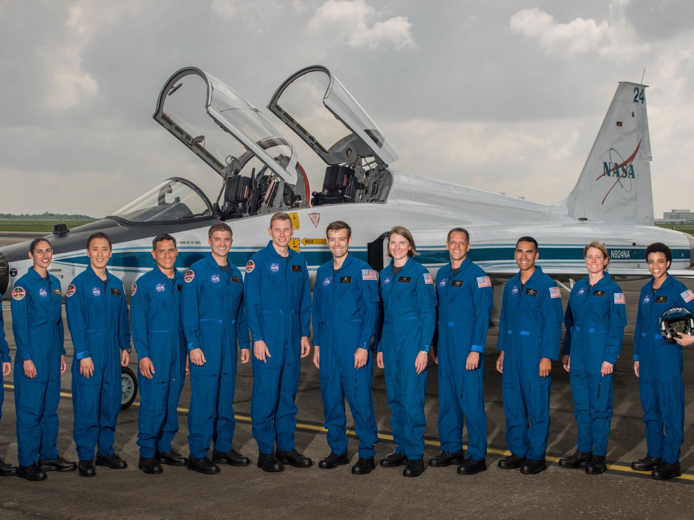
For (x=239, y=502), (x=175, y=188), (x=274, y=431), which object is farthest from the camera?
(x=175, y=188)

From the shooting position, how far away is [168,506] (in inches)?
191

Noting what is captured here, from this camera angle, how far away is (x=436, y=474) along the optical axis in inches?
223

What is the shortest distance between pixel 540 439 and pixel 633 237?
7.12 m

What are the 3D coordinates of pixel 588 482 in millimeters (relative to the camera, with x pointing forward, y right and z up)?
(5487, 1671, -1542)

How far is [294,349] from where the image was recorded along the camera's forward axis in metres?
5.90

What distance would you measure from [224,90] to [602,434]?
5769 mm

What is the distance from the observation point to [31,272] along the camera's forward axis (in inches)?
218

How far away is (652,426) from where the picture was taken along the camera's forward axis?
5735mm

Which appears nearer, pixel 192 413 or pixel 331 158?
pixel 192 413

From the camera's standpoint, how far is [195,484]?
5360mm

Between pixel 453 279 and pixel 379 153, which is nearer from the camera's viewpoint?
pixel 453 279

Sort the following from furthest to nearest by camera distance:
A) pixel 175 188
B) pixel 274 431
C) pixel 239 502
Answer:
pixel 175 188 > pixel 274 431 > pixel 239 502

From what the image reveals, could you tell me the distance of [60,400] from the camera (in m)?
7.93

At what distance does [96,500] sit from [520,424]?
120 inches

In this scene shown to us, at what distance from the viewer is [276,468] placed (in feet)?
18.6

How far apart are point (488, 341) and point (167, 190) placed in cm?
604

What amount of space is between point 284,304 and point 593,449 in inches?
99.8

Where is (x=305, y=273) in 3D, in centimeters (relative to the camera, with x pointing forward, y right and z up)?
(603, -32, -11)

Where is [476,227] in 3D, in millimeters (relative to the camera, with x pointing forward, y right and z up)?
(10732, 1762, 449)

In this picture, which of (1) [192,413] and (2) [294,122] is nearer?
(1) [192,413]

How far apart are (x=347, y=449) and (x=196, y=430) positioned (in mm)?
1252

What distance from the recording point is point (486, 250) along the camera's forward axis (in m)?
10.2
